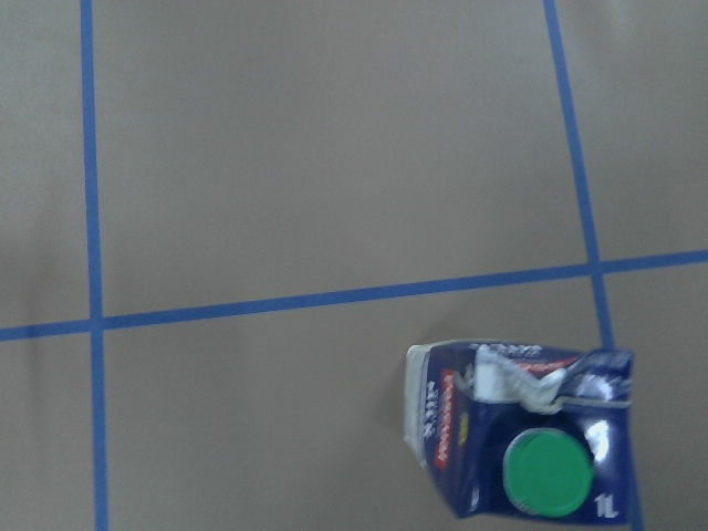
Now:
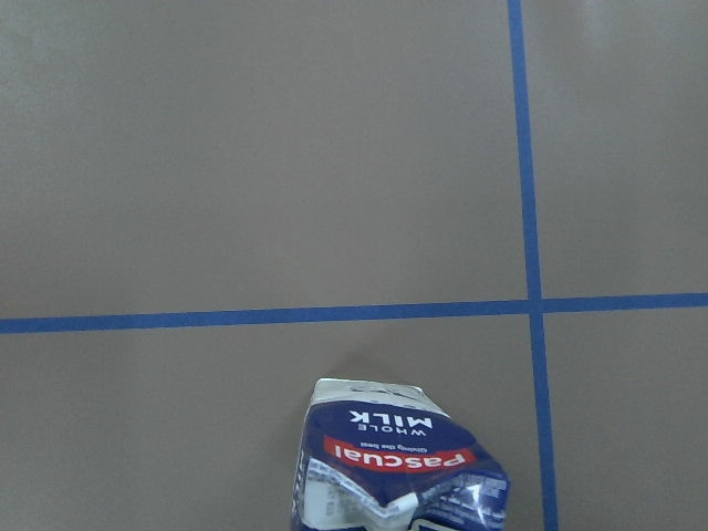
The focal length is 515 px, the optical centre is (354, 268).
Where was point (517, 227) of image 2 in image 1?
[571, 200]
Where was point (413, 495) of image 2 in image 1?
[560, 370]
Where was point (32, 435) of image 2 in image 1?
[160, 415]
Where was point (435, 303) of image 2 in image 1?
[506, 272]
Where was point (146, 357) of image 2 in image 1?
[255, 339]
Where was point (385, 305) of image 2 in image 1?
[462, 278]
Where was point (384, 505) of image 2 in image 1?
[539, 378]
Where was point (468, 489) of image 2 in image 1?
[599, 365]
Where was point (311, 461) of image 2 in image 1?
[480, 349]
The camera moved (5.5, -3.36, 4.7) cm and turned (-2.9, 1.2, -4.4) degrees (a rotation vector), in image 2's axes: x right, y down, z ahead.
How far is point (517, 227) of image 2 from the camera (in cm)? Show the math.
Same point in image 1: (571, 200)
Lens distortion: small
Corrected for the turn = (571, 200) rotated by (2.9, -1.2, 4.4) degrees = (565, 190)
Parallax in x = 565 − 517 = 48 px
Pixels from centre = 565 − 354 = 211 px
Depth = (focal length × move right − pixels from centre × move ahead) / parallax = (515 × 5.5 − 211 × 4.7) / 48 = (2832.5 − 991.7) / 48 = 1840.8 / 48 = 38.4 cm
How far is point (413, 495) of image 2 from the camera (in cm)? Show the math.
Same point in image 1: (560, 370)
Lens distortion: small
Corrected for the turn = (560, 370) rotated by (2.9, -1.2, 4.4) degrees = (538, 357)
Parallax in y = 357 − 495 = -138 px
Pixels from centre = 357 − 268 = 89 px
Depth = (focal length × move down − pixels from centre × move ahead) / parallax = (515 × (-3.36) − 89 × 4.7) / (-138) = (-1730.4 − 418.3) / (-138) = -2148.7 / (-138) = 15.6 cm
